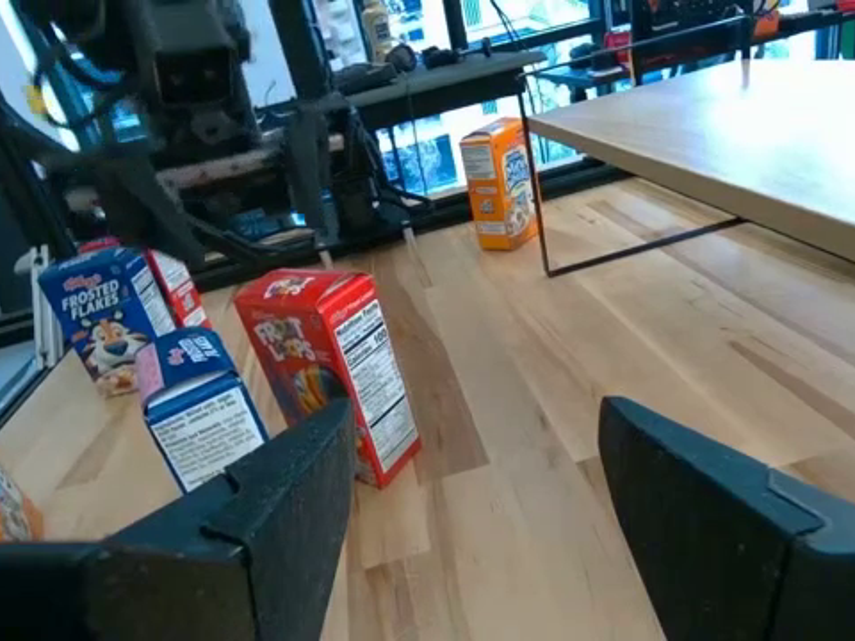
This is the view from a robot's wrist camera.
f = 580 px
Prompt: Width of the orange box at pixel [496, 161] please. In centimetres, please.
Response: 6.9

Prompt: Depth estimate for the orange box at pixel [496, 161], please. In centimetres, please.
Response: 58.1

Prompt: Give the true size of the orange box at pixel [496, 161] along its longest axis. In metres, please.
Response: 0.128

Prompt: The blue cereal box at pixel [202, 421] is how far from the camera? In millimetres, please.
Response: 236

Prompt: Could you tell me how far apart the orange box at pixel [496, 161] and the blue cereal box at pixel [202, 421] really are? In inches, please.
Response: 17.0

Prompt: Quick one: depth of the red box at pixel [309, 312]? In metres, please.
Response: 0.290

